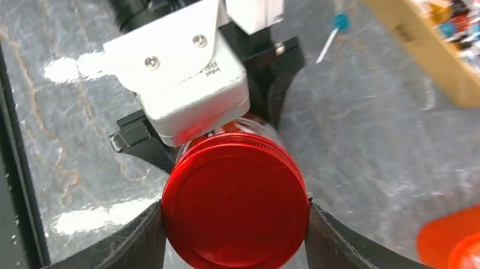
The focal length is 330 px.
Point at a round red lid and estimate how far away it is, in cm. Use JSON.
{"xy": [236, 204], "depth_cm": 13.2}
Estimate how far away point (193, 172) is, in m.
0.13
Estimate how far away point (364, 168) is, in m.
0.31
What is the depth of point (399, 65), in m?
0.30
